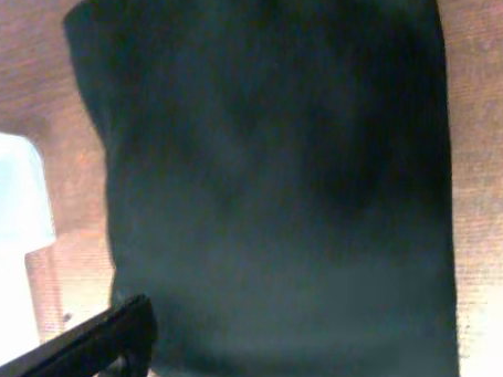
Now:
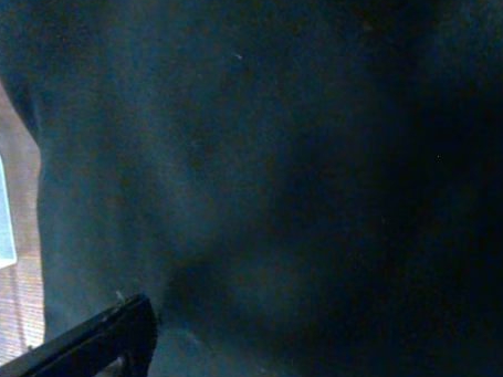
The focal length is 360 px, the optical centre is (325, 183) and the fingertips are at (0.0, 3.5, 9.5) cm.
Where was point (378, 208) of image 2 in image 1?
[357, 161]
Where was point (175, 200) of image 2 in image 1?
[225, 167]
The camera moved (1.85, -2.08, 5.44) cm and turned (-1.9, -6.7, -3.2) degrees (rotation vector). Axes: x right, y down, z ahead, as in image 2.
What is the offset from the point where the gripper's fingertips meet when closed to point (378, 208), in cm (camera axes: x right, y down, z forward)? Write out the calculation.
Same point in image 1: (357, 161)
Lens distortion: small
Corrected for the turn = (357, 161) rotated by (1.9, 6.7, 3.2) degrees = (402, 152)
Shift in y = 152 - 208 = -56 px
Pixels from centre = 152 - 183 = -31 px
Depth = (focal length * move down - pixels from centre * move ahead) / shift = (360 * (-2.08) - (-31) * 5.44) / (-56) = (-748.8 - (-168.64)) / (-56) = -580.16 / (-56) = 10.4 cm
Right of the camera = (x - centre x) * depth / focal length = (378 - 325) * 10.4 / 360 = 1.5 cm
Down from the camera = (y - centre y) * depth / focal length = (208 - 183) * 10.4 / 360 = 0.7 cm
Offset = (right, down, depth) - fingertips = (1.5, 0.7, 10.4) - (0.0, 3.5, 9.5) = (1.5, -2.8, 0.9) cm
Would closing now pinch that exact spot? no
